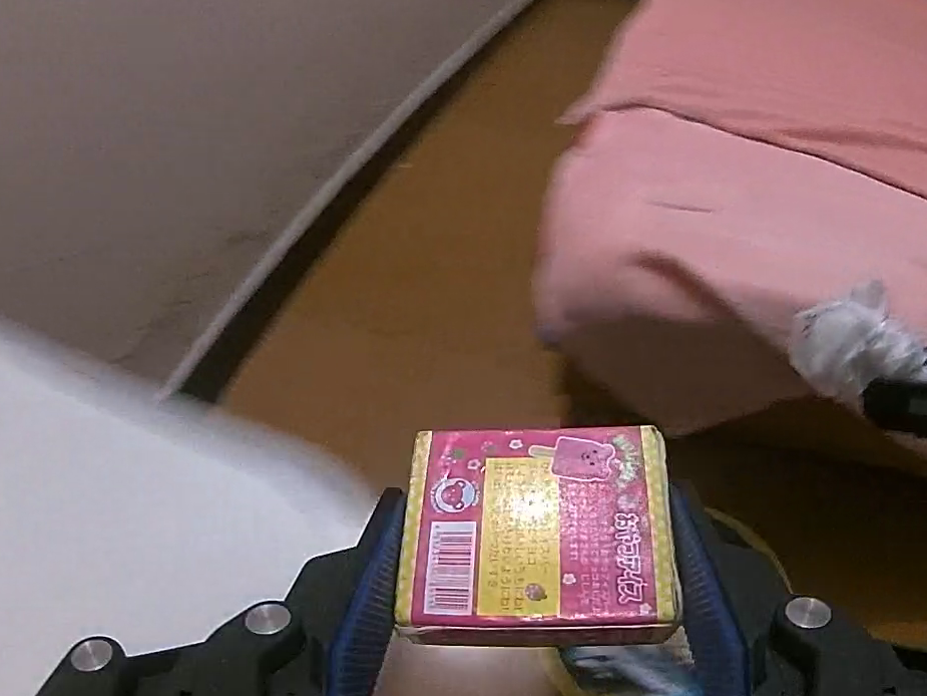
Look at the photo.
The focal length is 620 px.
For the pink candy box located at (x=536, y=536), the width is 48 mm.
